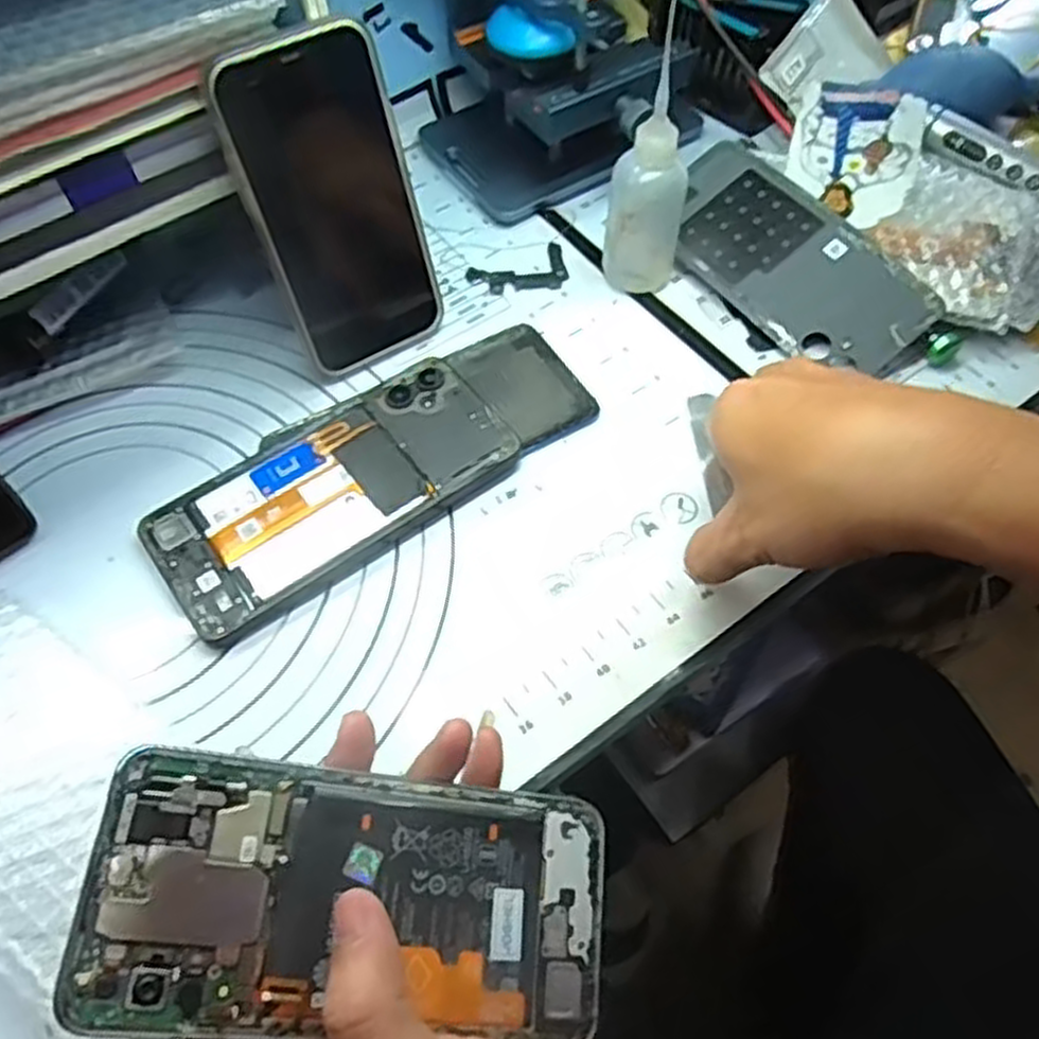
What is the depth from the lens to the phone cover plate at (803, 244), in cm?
45.4
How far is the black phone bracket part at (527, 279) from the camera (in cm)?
46.8
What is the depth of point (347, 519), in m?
0.381
